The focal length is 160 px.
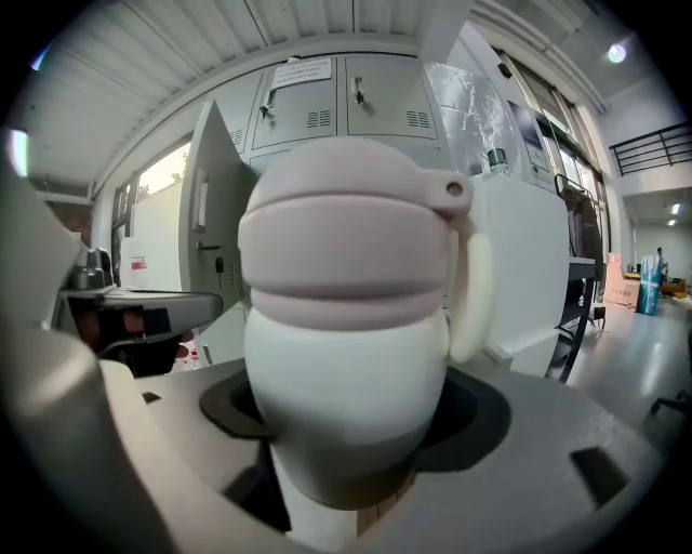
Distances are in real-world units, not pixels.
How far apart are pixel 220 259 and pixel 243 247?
0.232 metres

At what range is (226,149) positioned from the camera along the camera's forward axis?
0.877 ft

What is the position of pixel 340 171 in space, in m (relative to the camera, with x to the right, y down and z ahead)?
(-0.003, -0.033, 0.048)

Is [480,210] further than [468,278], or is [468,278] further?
[480,210]

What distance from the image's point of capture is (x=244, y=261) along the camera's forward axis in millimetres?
65

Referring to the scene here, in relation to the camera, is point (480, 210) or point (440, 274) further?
point (480, 210)

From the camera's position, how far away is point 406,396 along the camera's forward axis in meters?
0.052

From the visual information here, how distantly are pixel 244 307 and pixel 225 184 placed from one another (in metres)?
0.338

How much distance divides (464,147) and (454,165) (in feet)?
0.417

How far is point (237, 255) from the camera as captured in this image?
40.2cm

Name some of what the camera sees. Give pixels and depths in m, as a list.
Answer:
- white cup (346, 324): 0.051 m

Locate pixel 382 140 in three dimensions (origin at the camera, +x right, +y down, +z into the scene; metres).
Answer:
(0.089, -0.355, 0.363)

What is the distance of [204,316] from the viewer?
122 millimetres

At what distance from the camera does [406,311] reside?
0.055 metres

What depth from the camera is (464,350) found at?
6.2 centimetres

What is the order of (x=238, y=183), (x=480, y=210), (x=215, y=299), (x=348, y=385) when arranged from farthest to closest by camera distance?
(x=238, y=183) > (x=480, y=210) > (x=215, y=299) > (x=348, y=385)

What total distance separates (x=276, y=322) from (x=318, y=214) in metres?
0.044

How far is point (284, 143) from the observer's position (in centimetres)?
37.4
